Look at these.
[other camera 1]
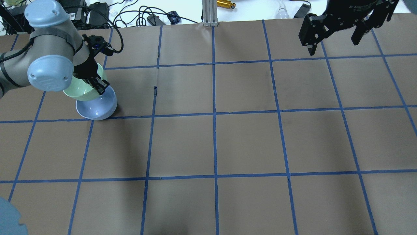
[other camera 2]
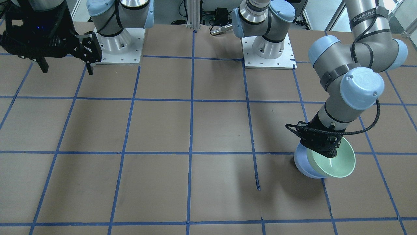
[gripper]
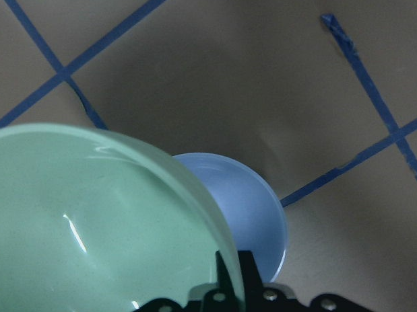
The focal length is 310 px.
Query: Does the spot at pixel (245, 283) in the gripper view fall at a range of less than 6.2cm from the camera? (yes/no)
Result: no
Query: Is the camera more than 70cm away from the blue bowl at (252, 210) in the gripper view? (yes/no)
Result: no
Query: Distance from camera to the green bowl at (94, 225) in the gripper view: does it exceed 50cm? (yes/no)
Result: no
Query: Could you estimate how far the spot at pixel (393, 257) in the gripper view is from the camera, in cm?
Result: around 32.6cm
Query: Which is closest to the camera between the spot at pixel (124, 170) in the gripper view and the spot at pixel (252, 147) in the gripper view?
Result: the spot at pixel (124, 170) in the gripper view
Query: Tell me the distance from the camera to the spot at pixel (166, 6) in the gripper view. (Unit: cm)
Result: around 29.2cm
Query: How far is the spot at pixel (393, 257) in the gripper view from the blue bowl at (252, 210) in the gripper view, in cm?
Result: around 16.3cm
